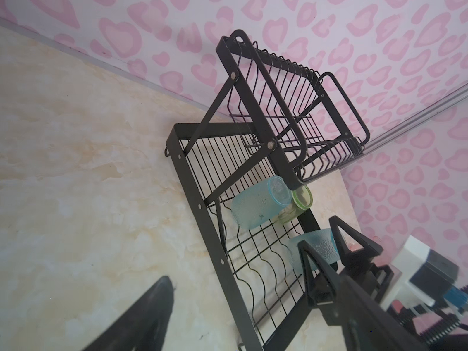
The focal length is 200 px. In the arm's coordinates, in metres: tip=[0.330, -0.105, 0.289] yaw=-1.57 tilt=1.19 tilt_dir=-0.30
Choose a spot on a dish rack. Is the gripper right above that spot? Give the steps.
Dish rack: pixel (224, 156)
Going straight down, the gripper lands at: (135, 311)
Offset right in the image ≈ 0.101 m
Offset up in the image ≈ 0.308 m
Image right, in the arm's axes = (cos(yaw), sin(yaw)) = (cos(-1.57), sin(-1.57)) = (0.001, -1.000)
Image up, in the arm's axes = (-sin(yaw), cos(yaw)) = (1.000, 0.001)
Move = offset right × image right + offset up × image up = 0.101 × (0.001, -1.000) + 0.308 × (1.000, 0.001) = (0.308, -0.101) m
New position = tip + move = (0.330, -0.105) + (0.308, -0.101) = (0.638, -0.206) m
Length of the move = √(0.308² + (-0.101)²) = 0.324 m
Lined up (within 0.02 m)? 0.324 ≥ 0.02, so no
